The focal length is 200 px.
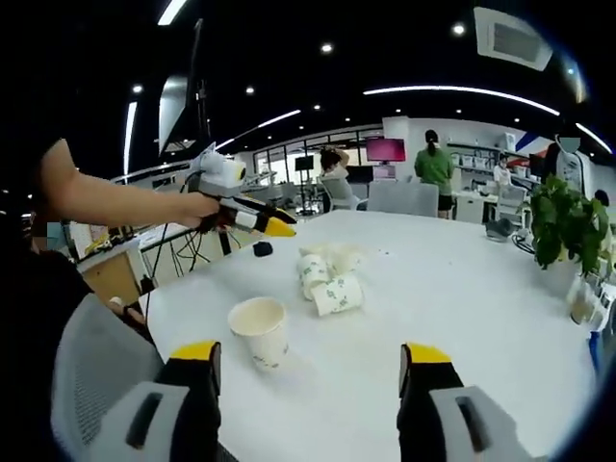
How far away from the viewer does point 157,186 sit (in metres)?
4.566

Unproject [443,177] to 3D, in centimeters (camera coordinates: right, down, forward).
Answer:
(154.3, -81.5, 184.8)

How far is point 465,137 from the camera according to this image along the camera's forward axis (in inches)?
126.42

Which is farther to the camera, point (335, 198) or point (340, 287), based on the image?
point (335, 198)

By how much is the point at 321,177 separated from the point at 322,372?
7.115 ft

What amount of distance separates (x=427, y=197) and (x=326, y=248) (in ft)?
2.837

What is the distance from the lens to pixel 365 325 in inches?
12.53

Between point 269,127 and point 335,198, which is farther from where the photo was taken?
point 269,127

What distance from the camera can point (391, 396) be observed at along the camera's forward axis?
0.607ft

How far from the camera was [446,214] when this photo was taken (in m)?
2.066

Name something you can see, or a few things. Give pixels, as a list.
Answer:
- upright cup (258, 330)

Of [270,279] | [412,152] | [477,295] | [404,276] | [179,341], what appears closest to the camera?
[179,341]

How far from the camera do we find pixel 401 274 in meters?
0.460

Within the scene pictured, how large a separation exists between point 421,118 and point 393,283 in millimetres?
5336

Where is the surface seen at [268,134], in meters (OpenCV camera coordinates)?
(-1.190, -3.357, 5.190)

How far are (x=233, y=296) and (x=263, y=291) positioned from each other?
0.239ft

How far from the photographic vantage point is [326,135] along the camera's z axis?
509.2cm

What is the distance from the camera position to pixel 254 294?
447 millimetres
